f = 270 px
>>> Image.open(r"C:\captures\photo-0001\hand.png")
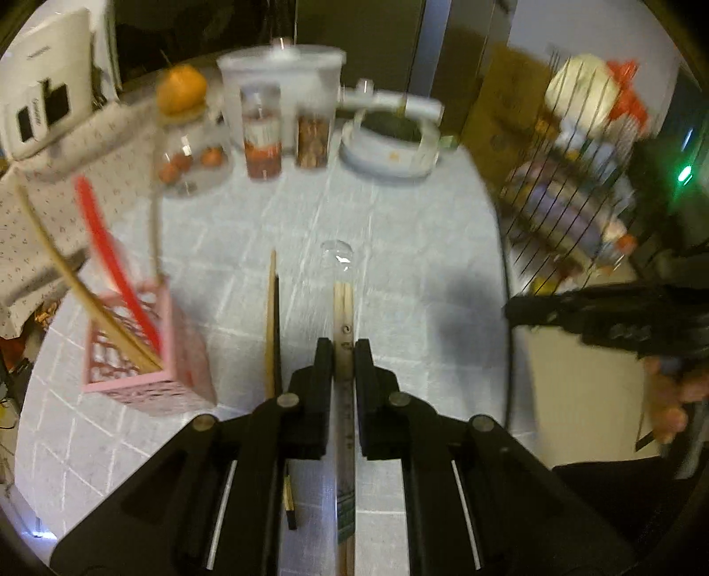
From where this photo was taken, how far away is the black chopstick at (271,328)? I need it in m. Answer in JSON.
{"answer_m": 0.252}

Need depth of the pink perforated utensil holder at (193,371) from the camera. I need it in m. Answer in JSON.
{"answer_m": 0.174}

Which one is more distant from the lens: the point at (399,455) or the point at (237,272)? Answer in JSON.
{"answer": "point at (237,272)"}

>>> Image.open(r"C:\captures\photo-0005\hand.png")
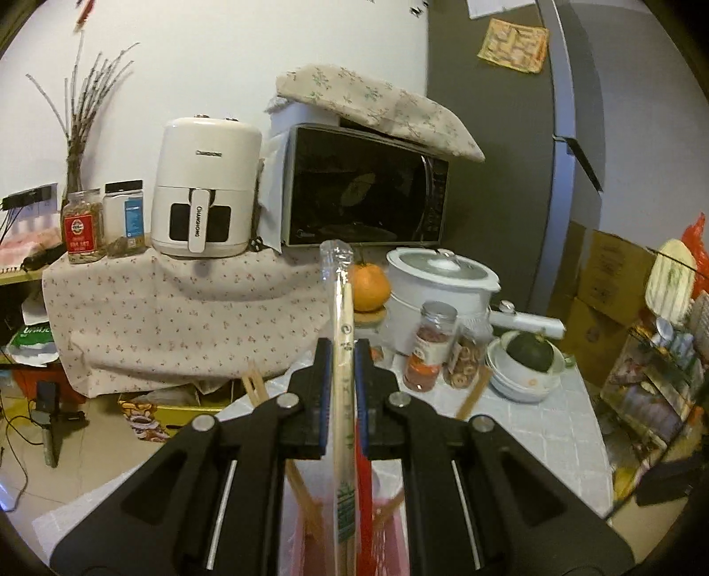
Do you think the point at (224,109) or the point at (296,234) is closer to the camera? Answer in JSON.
{"answer": "point at (296,234)"}

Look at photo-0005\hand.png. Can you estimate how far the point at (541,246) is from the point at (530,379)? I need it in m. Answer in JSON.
{"answer_m": 0.442}

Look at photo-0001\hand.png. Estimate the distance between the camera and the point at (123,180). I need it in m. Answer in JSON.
{"answer_m": 0.421}

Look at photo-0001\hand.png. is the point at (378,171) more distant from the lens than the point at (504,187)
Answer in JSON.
{"answer": false}

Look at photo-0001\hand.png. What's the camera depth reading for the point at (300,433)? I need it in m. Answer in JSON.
{"answer_m": 0.069}

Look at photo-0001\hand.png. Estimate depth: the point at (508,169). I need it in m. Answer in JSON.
{"answer_m": 0.896}

